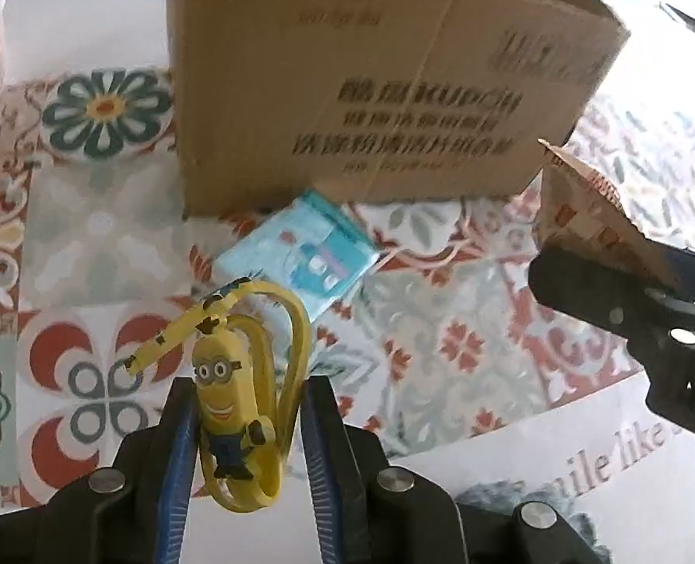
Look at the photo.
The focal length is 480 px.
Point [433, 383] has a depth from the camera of 24.6 cm.
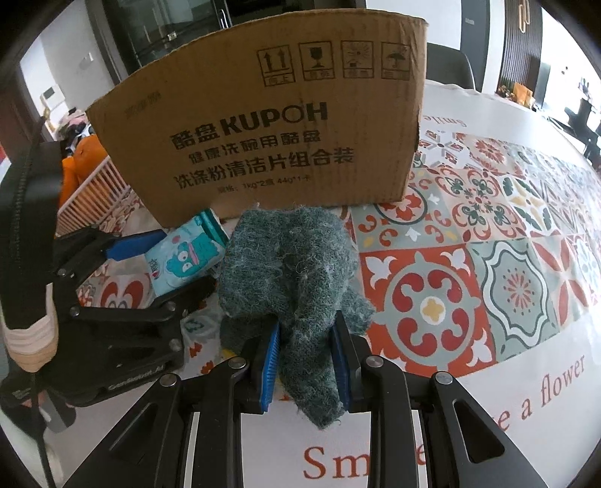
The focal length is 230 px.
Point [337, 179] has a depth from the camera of 16.2 cm.
